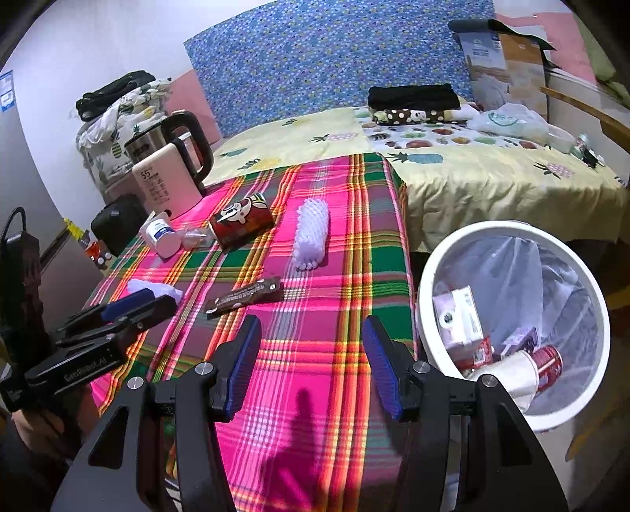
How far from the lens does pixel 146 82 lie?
771 millimetres

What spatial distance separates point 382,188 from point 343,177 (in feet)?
0.286

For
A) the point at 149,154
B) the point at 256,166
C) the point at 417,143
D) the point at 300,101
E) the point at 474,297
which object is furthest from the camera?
the point at 300,101

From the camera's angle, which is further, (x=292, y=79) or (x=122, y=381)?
(x=292, y=79)

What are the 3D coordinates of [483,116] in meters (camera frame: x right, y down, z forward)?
(0.714, -0.587, 0.659)

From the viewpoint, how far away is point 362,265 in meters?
0.247

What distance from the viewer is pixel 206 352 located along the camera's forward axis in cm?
21.3

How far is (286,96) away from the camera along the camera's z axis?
1.185 metres

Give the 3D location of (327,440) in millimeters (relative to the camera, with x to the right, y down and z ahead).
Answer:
(13, 125, 135)

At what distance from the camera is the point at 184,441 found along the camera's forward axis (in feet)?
0.141

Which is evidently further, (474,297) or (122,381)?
(474,297)

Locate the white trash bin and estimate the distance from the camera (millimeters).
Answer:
(512, 232), 219 millimeters

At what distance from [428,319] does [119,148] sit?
1272mm

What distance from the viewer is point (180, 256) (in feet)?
1.180

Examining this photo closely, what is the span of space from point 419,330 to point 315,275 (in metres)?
0.119

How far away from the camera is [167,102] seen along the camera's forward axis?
97.9 centimetres

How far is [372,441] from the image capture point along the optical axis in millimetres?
127

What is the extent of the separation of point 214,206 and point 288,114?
44.09 inches
